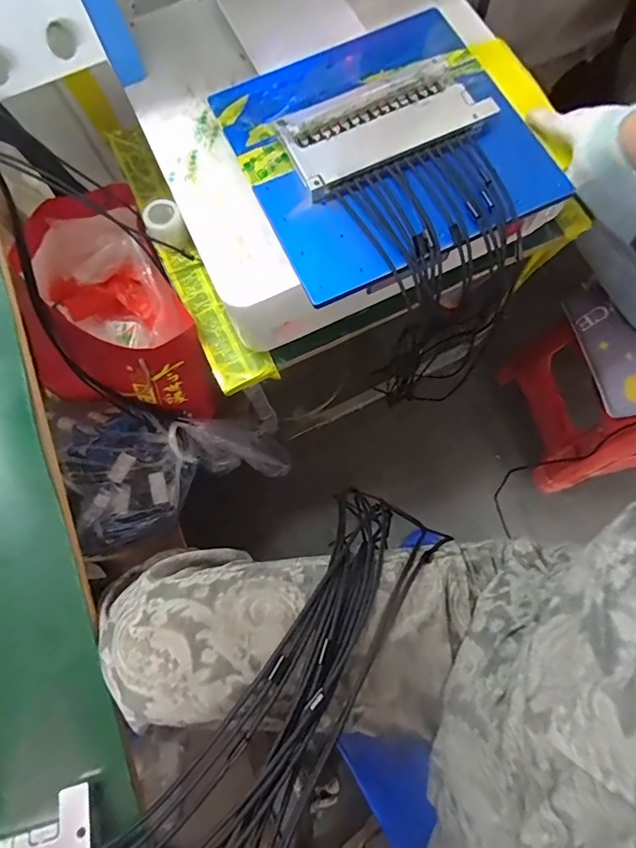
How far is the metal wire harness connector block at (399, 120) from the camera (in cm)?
49.0
